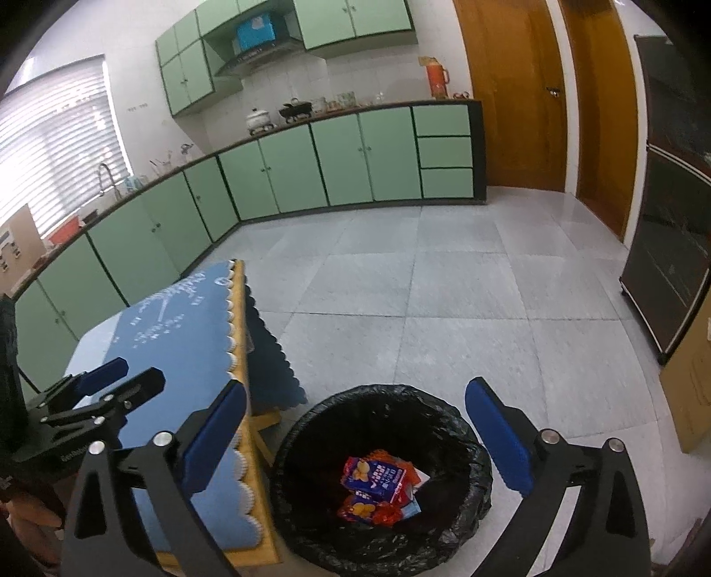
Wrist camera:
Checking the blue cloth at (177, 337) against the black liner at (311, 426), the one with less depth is the blue cloth.
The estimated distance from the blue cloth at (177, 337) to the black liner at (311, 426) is 1 foot.
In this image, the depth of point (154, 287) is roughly 5 feet.
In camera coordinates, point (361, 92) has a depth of 6 feet.
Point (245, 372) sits 1 foot from the camera.
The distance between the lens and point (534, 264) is 4 feet.
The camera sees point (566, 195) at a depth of 6 feet.
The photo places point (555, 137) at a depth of 5 feet.
